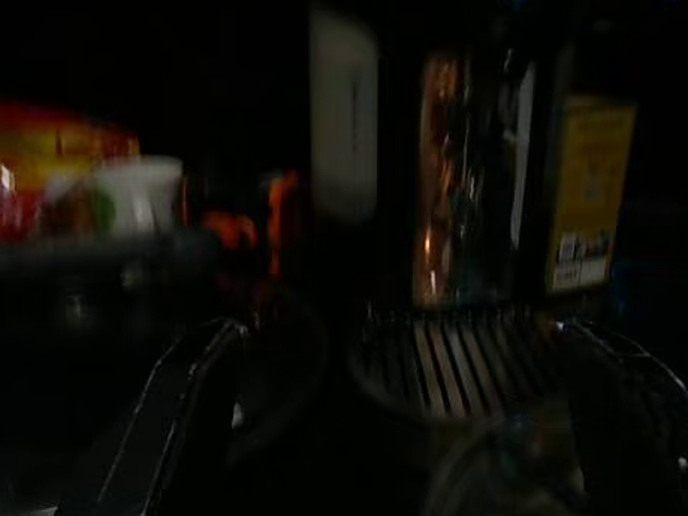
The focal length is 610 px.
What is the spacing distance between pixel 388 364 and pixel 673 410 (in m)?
0.249

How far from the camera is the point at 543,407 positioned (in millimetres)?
219

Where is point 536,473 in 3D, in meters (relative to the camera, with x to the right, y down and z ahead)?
(0.068, 0.076, 0.209)

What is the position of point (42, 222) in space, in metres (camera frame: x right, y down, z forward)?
(-0.246, -0.029, 0.499)

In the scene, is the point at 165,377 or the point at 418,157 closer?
the point at 165,377

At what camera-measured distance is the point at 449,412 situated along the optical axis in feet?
0.938

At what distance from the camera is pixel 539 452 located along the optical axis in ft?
0.699

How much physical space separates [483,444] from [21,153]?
466mm

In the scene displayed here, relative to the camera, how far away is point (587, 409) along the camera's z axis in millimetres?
97

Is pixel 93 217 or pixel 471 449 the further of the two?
pixel 93 217

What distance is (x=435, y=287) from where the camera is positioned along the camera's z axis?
358 millimetres

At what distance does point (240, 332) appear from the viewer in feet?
0.348

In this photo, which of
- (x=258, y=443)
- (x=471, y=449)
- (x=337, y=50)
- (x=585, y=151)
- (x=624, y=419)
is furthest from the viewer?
(x=585, y=151)

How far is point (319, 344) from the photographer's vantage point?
37.5cm

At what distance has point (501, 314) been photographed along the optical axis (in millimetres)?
355

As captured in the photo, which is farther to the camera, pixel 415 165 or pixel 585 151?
pixel 585 151

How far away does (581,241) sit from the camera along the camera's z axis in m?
0.460

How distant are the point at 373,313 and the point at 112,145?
321 millimetres

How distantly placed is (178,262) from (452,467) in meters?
0.245

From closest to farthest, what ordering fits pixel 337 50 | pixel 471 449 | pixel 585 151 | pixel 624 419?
pixel 624 419
pixel 471 449
pixel 337 50
pixel 585 151

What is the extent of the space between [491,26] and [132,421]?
25.8 centimetres

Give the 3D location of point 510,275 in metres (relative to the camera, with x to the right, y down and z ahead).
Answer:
(0.101, 0.011, 0.363)

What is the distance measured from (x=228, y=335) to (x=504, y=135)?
0.853 ft
